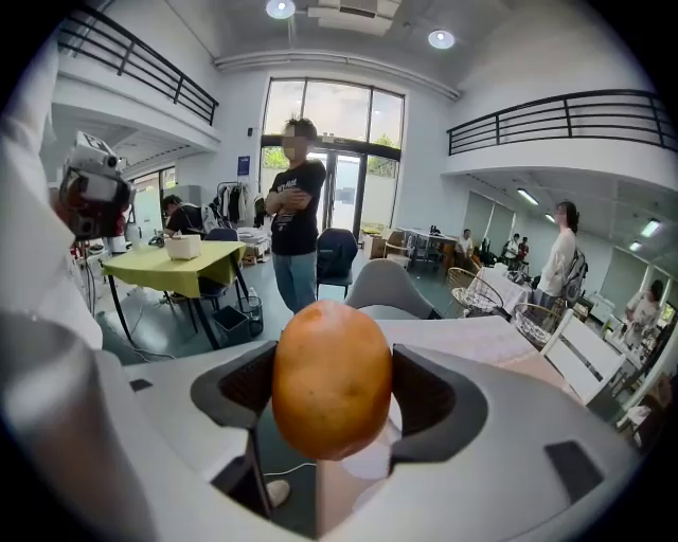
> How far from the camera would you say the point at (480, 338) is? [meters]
~0.36 m.
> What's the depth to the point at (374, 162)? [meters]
~3.67 m.
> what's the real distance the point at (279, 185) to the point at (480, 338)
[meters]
~1.22 m.
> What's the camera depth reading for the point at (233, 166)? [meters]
~2.94 m.
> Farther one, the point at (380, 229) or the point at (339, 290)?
The point at (380, 229).
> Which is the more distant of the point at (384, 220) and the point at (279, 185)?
The point at (384, 220).
